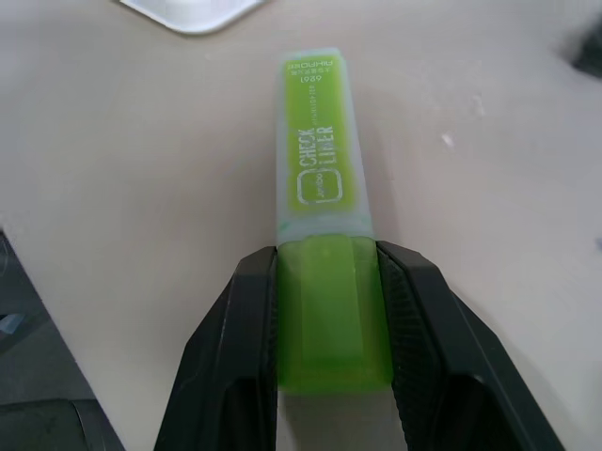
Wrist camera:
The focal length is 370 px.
What distance is there between the spot at pixel (505, 332) and the spot at pixel (313, 101), in m?
Roughly 0.084 metres.
Estimate how far the spot at pixel (207, 42) lies from the spot at pixel (358, 255) in the physical scene. Answer in m.
0.147 metres or so.
Estimate the distance between the camera and the spot at pixel (421, 169). Answer in m.
Its depth is about 0.126 metres.
What depth would a depth sensor at the camera report for the spot at pixel (424, 176), in m?
It's 0.125 metres away.
